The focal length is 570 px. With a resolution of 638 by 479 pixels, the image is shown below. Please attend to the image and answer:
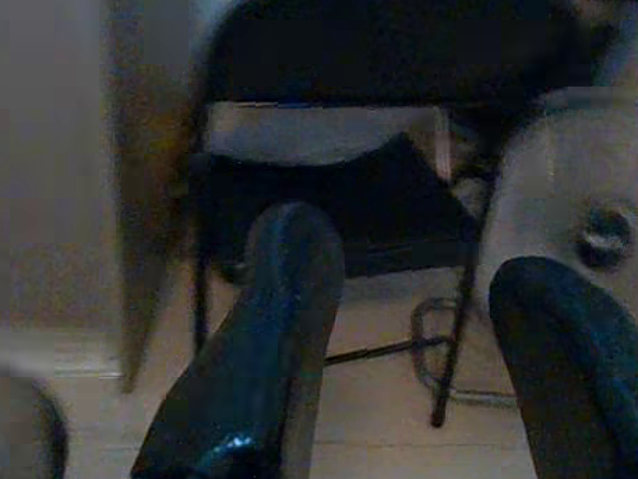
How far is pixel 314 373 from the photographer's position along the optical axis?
0.08 meters

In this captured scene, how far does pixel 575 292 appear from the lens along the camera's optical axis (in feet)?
0.26

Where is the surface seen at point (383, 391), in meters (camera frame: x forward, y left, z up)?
(0.855, -0.097, -0.228)

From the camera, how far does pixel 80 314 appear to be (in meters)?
0.85

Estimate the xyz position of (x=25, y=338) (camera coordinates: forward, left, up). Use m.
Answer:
(0.858, 0.415, -0.141)

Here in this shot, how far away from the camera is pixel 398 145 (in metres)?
0.84

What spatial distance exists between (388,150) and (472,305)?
0.28m

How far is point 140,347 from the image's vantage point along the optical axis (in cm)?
83.5

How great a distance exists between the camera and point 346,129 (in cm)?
79.6

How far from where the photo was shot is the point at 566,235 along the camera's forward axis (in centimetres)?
87.0

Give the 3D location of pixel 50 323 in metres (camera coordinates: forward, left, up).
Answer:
(0.854, 0.379, -0.119)

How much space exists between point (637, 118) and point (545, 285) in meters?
0.84

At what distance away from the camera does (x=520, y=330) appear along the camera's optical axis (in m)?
0.09

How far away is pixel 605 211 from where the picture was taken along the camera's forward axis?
33.60 inches

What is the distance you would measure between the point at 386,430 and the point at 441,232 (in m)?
0.30

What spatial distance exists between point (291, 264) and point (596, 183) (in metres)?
0.88

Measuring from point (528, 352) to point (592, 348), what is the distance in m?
0.02

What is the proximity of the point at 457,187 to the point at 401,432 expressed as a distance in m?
0.36
